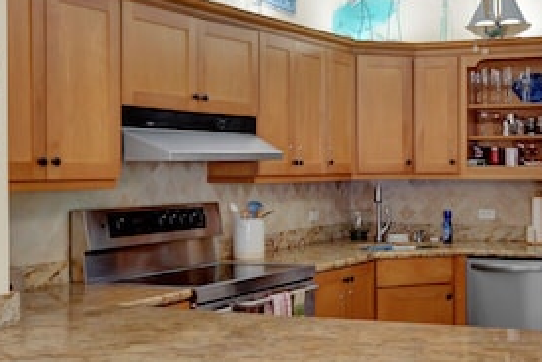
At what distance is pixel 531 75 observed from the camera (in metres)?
5.41

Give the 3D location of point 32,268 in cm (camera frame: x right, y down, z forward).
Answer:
(-94, 35, 372)

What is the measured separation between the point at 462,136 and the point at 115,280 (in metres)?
2.52

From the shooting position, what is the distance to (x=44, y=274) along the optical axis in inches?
148

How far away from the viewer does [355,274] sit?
4.99 metres

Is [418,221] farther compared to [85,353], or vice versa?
[418,221]

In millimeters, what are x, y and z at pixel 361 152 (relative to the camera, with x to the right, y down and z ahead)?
(585, -185, 5631)

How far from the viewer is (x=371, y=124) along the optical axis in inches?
222

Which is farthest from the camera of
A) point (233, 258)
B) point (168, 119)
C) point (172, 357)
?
point (233, 258)

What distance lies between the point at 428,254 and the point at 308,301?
1130 millimetres

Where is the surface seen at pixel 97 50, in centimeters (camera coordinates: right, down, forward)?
(-67, -52, 363)

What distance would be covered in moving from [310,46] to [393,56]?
0.73 metres

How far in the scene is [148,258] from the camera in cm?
427

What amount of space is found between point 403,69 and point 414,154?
0.56 metres

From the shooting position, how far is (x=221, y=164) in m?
4.72

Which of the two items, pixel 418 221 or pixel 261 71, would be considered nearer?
pixel 261 71

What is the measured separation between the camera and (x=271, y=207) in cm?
532

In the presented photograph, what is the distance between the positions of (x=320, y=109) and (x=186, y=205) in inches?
44.6

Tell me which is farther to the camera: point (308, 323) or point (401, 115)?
point (401, 115)

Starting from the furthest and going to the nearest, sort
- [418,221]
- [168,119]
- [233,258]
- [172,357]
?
[418,221], [233,258], [168,119], [172,357]

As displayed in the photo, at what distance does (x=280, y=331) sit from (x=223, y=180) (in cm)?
230

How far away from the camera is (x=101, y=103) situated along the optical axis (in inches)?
144

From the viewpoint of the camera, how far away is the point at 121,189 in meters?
4.20
